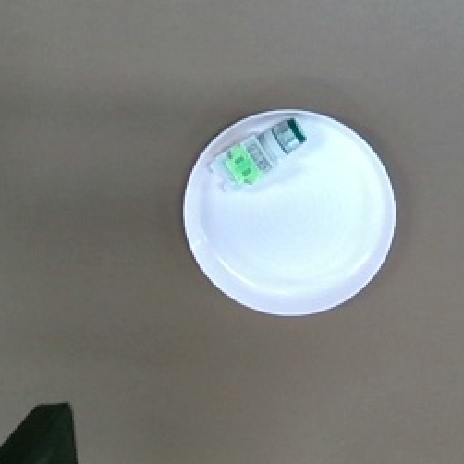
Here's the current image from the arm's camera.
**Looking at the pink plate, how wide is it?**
185 mm

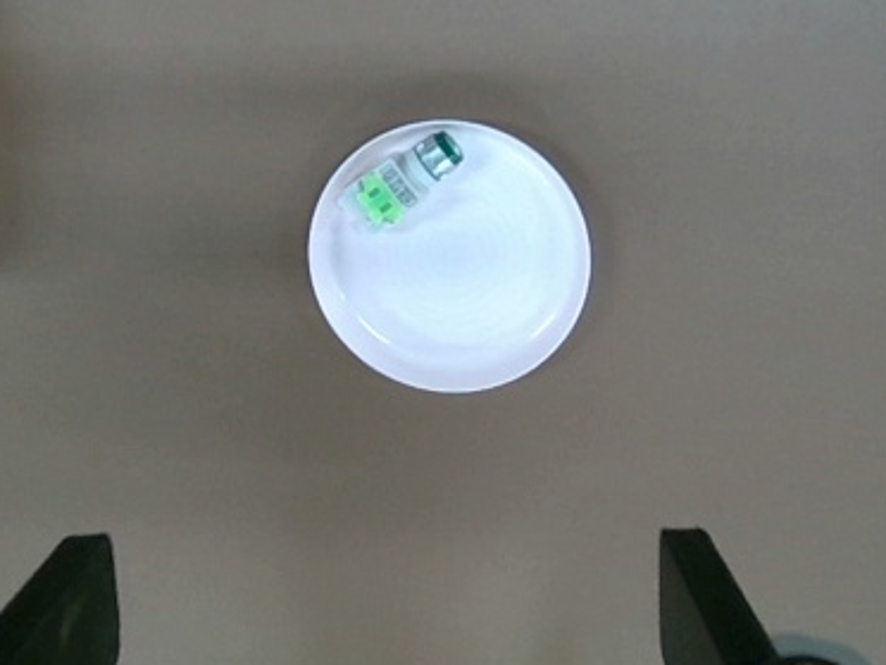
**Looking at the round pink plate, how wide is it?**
186 mm

